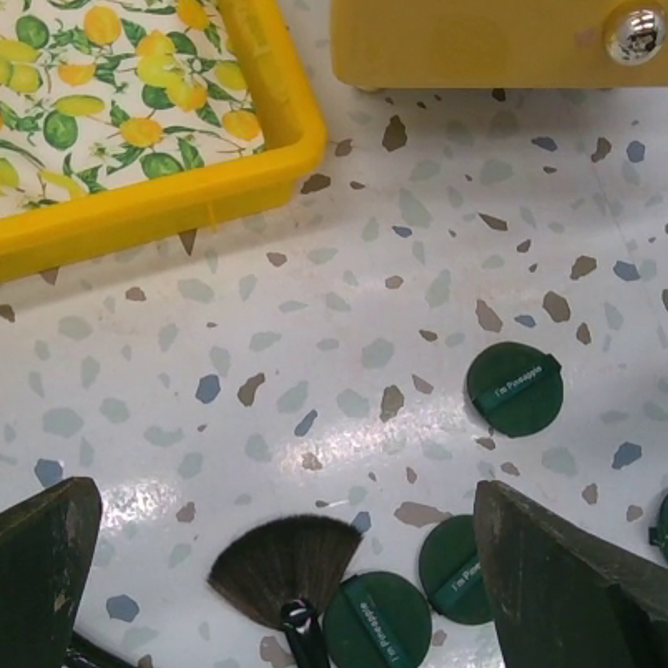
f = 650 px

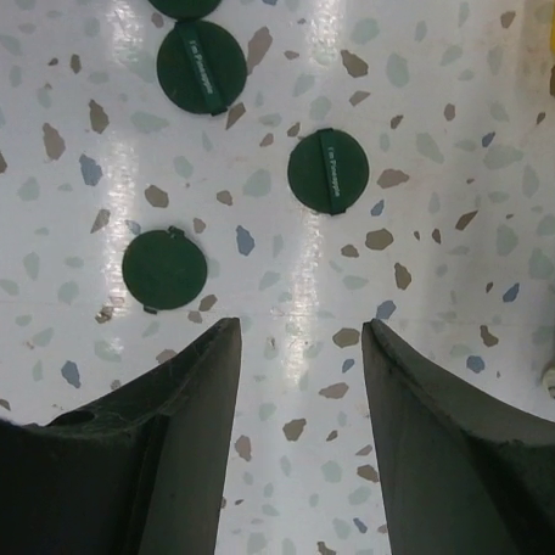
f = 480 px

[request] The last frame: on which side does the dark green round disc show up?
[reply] Left.
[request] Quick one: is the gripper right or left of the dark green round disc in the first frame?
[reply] Left.
